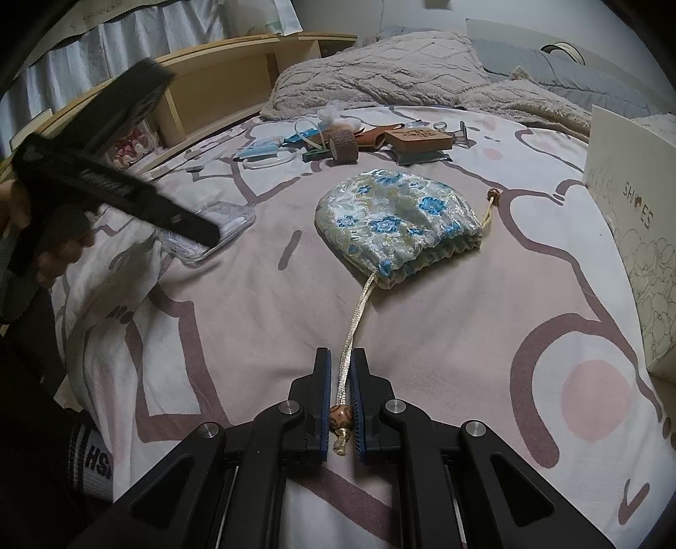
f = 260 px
Operator: Can you tell how far the wooden shelf located at column 220, row 85 is from the camera?
Robot: Roughly 70.6 cm from the viewpoint.
Operator: Can you tell how far the floral drawstring pouch located at column 393, row 220 is from the camera?
Robot: Roughly 15.1 cm from the viewpoint.
Operator: Can you tell how far the surface at column 181, row 317 is from the camera?
Robot: Roughly 13.1 cm from the viewpoint.
Operator: Can you tell how far the surface at column 277, row 368 is from the camera?
Robot: Roughly 10.9 cm from the viewpoint.
Operator: Can you tell how far the surface at column 463, row 274 is from the camera?
Robot: Roughly 13.4 cm from the viewpoint.
